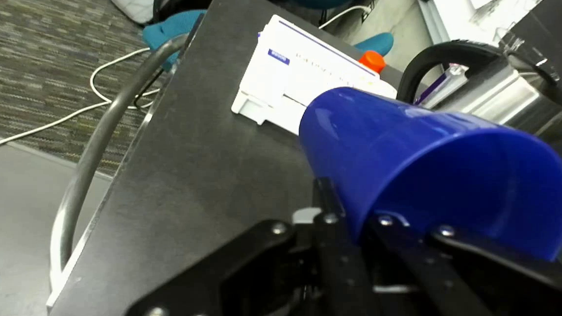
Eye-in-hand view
> what is distance of the white box at (296, 66) to the camera
about 56.3 centimetres
> what is distance of the orange cap at (373, 60) to the camera
about 77.9 centimetres
> what is distance of the dark counter at (213, 184) to the camera
about 44.0 centimetres
> what is distance of the blue cup at (365, 130) to the camera
about 15.9 centimetres
> what is distance of pixel (166, 5) to the camera
about 186.6 centimetres
> what is distance of pixel (102, 17) to the camera
about 186.6 centimetres
> Pixel (435, 7) — depth?
about 138.8 centimetres
> How far apart, point to point, are the dark counter at (213, 184) and the white box at (296, 66)?
about 24.0 centimetres
